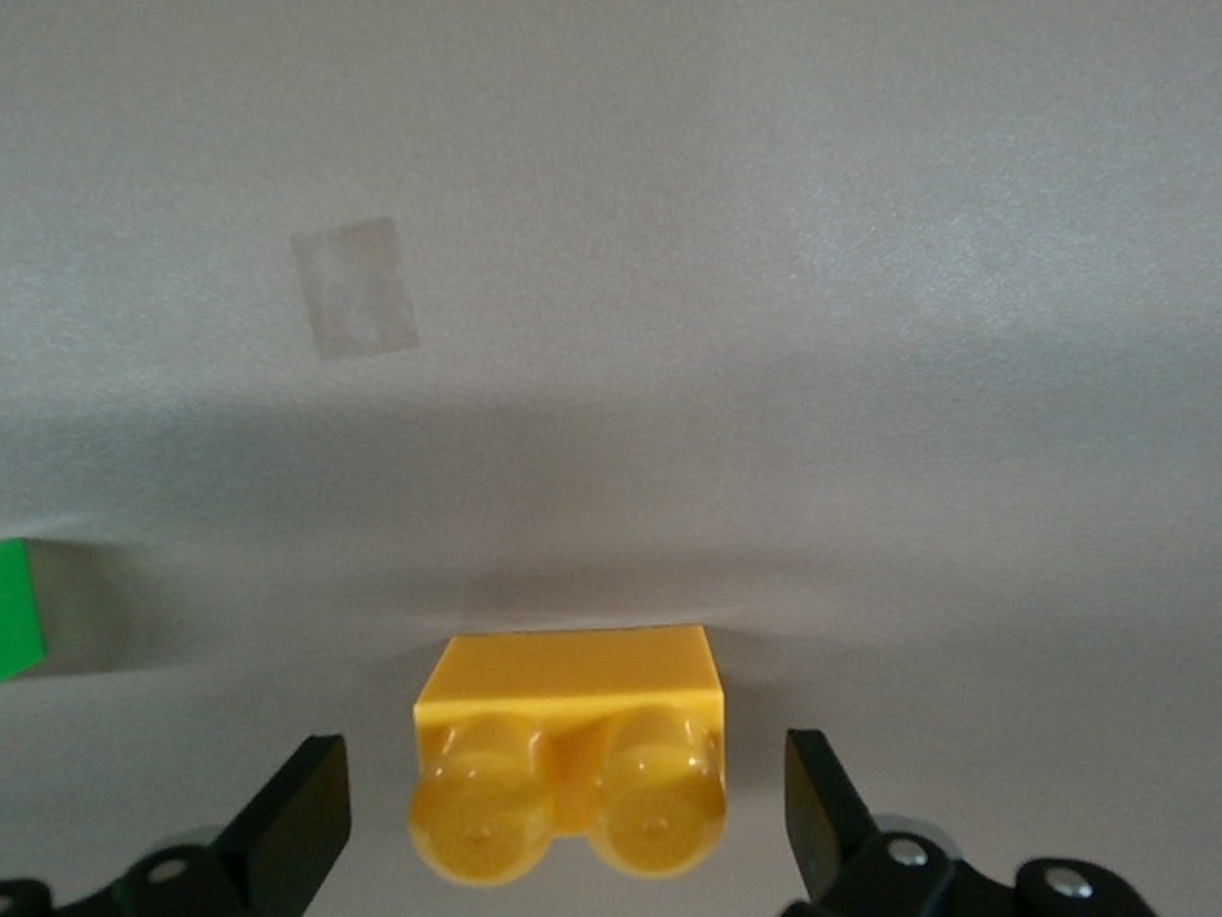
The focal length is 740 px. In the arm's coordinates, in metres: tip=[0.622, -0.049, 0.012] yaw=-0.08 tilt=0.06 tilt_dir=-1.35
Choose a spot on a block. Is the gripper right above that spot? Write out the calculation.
Block: at (566, 734)
Where the gripper would land: (570, 746)
Error right in the image: about 0.000 m
Error up in the image: about 0.010 m
Image right, in the arm's axes = (cos(yaw), sin(yaw)) = (cos(-0.08), sin(-0.08)) = (0.997, -0.080)
Image up, in the arm's axes = (-sin(yaw), cos(yaw)) = (0.080, 0.997)
Move = error right * image right + error up * image up = 0.000 * (0.997, -0.080) + 0.010 * (0.080, 0.997) = (0.001, 0.010) m
Target = tip + move = (0.622, -0.049) + (0.001, 0.010) = (0.623, -0.039) m
Distance to move = sqrt(0.001^2 + 0.010^2) = 0.010 m
Lined up (within 0.02 m)? 0.010 < 0.02, so yes
